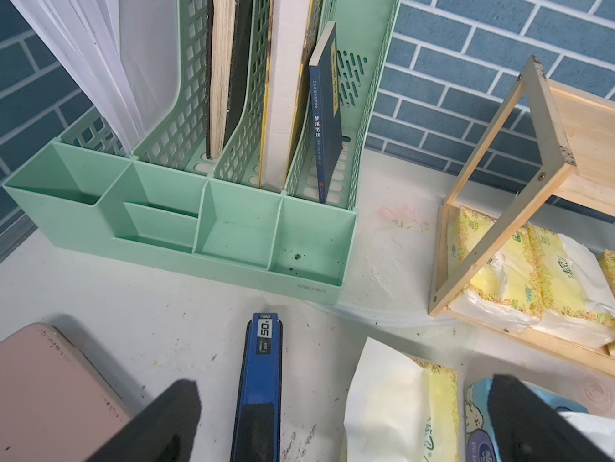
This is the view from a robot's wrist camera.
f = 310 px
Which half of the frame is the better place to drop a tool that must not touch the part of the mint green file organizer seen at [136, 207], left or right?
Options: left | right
right
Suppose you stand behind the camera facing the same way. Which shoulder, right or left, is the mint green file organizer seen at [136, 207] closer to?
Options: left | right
left
